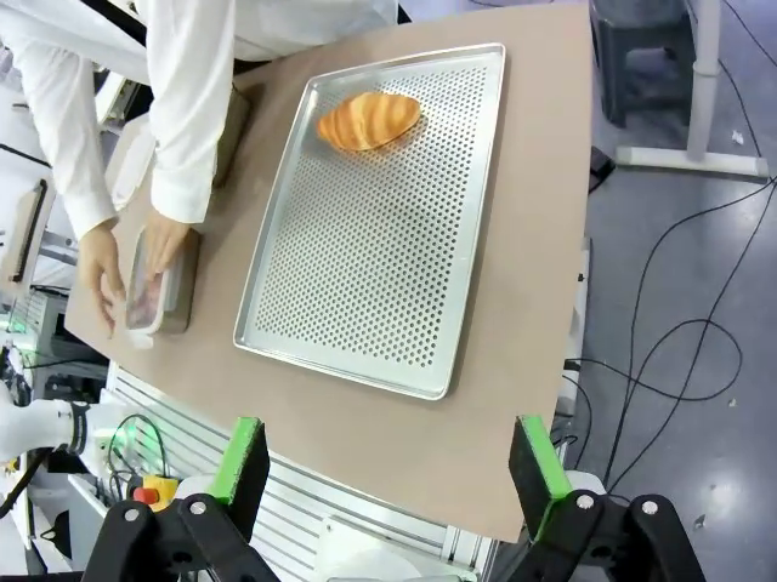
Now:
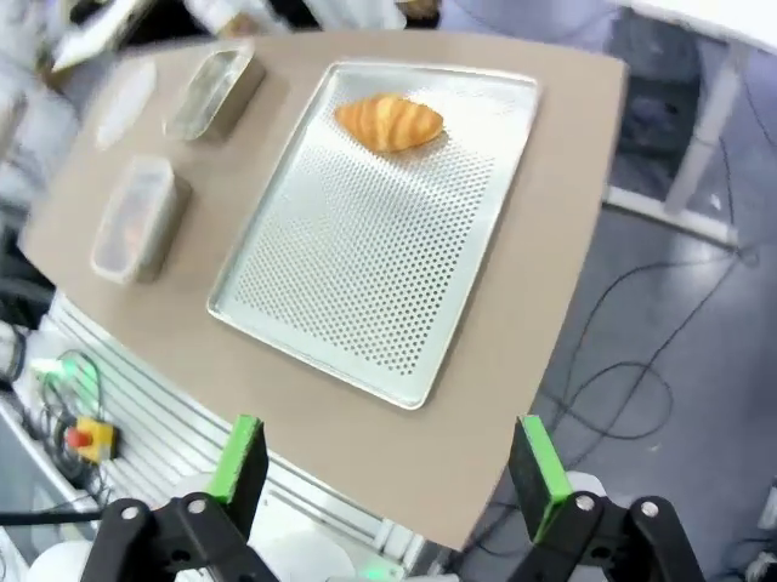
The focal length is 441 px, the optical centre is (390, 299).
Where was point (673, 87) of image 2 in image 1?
[662, 31]
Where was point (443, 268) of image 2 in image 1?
[444, 249]
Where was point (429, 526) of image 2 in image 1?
[481, 524]
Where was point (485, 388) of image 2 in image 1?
[509, 363]
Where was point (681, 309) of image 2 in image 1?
[729, 255]
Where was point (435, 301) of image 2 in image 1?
[441, 284]
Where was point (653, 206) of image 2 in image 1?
[676, 157]
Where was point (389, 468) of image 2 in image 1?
[426, 467]
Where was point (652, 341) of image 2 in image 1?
[707, 294]
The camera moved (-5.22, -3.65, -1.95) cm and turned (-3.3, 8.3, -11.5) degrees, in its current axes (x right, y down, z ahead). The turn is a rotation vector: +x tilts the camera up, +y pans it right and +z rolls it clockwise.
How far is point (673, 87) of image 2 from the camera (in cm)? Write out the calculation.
Match in image 1: (662, 31)
Lens distortion: too large to triangulate
Estimated depth ~ 88.8 cm
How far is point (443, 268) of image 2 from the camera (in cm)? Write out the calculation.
Match in image 1: (444, 249)
Lens distortion: small
With the camera's turn undone = (444, 249) rotated by (3.3, -8.3, 11.5) degrees = (392, 229)
Disparity in x = 392 - 443 = -51 px
Pixels from centre = 392 - 390 = 2 px
Depth = (focal length * move right - pixels from centre * move ahead) / disparity = (441 * (-5.22) - 2 * (-1.95)) / (-51) = (-2302.02 - (-3.9)) / (-51) = -2298.12 / (-51) = 45.1 cm
